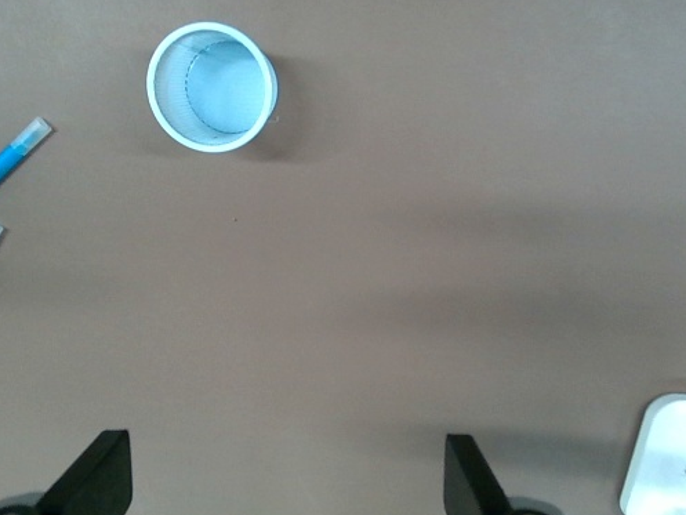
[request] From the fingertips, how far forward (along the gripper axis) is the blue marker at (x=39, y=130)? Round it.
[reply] approx. 33cm
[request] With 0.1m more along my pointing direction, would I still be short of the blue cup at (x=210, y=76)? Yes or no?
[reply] yes
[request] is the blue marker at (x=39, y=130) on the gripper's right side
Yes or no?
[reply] no
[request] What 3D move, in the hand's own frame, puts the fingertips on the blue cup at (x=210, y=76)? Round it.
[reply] 9cm to the left, then 18cm up, then 33cm forward
